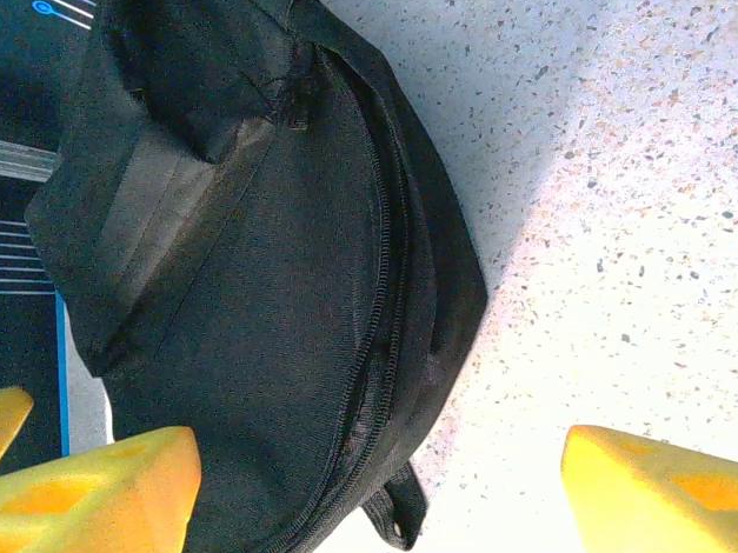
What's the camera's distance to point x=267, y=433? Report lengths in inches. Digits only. 9.6
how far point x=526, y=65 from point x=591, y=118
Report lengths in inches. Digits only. 1.8
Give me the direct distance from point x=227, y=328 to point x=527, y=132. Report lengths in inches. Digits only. 7.7
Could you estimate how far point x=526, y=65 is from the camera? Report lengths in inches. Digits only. 8.8
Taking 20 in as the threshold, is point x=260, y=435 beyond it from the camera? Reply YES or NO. NO.
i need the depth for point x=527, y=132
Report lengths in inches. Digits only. 8.7
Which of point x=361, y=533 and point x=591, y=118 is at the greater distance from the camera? point x=361, y=533
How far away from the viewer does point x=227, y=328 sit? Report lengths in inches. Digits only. 10.7
